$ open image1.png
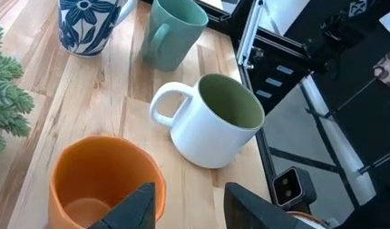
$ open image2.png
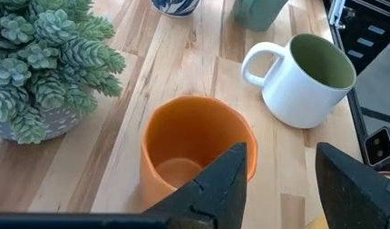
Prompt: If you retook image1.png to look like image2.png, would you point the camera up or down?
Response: down

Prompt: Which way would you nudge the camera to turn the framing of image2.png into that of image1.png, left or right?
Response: right

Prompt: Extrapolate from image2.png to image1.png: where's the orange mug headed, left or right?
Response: left

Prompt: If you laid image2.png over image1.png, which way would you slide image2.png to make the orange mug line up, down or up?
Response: down

